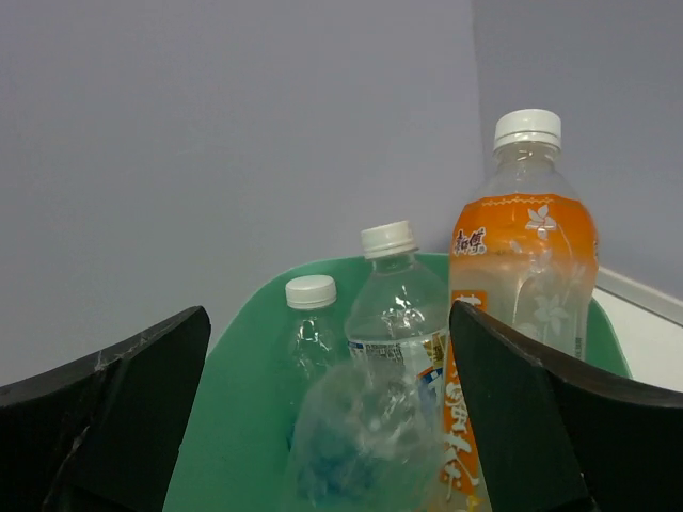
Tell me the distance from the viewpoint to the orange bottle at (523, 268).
About 16.5 cm.

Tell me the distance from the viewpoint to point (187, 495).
About 20.9 cm.

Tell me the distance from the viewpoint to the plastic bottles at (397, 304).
About 22.8 cm.

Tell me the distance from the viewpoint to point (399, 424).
About 21.7 cm.

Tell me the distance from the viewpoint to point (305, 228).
About 47.5 cm.

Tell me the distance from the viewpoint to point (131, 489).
About 9.5 cm.

